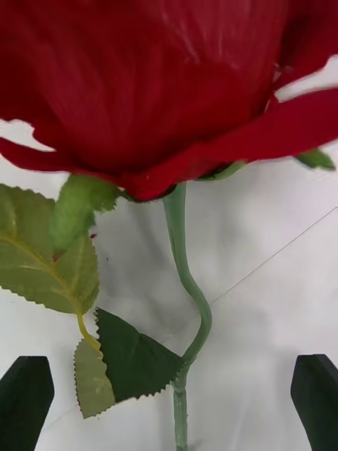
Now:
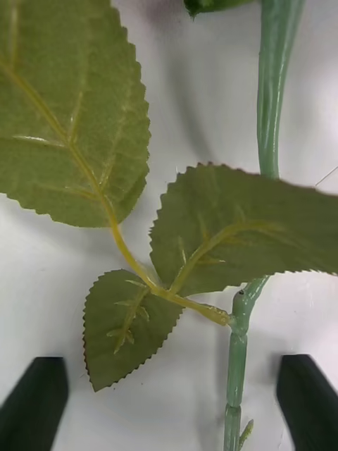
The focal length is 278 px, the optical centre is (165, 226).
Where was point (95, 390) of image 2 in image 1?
[84, 418]
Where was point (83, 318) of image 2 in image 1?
[74, 364]
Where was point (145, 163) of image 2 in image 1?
[97, 279]
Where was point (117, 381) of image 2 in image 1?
[100, 413]
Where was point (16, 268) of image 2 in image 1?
[33, 325]
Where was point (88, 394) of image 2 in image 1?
[80, 420]
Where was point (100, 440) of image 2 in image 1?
out of view
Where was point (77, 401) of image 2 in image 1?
[72, 424]
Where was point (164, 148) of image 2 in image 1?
[128, 250]
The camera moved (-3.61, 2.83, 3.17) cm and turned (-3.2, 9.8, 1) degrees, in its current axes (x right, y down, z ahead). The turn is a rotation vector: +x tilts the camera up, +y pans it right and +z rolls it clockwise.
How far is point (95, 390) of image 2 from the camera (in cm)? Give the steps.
Match in image 1: (84, 418)
Lens distortion: small
Corrected for the turn = (84, 418) rotated by (3.2, -9.8, -1) degrees = (37, 409)
Disparity in x = 37 - 95 = -58 px
Pixels from centre = 37 - 165 = -128 px
Depth = (focal length * move right - pixels from centre * move ahead) / disparity = (278 * (-3.61) - (-128) * 3.17) / (-58) = (-1003.58 - (-405.76)) / (-58) = -597.82 / (-58) = 10.3 cm
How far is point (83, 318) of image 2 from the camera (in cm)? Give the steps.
Match in image 1: (74, 364)
Lens distortion: small
Corrected for the turn = (74, 364) rotated by (3.2, -9.8, -1) degrees = (24, 356)
Disparity in x = 24 - 83 = -59 px
Pixels from centre = 24 - 165 = -141 px
Depth = (focal length * move right - pixels from centre * move ahead) / disparity = (278 * (-3.61) - (-141) * 3.17) / (-59) = (-1003.58 - (-446.97)) / (-59) = -556.61 / (-59) = 9.4 cm
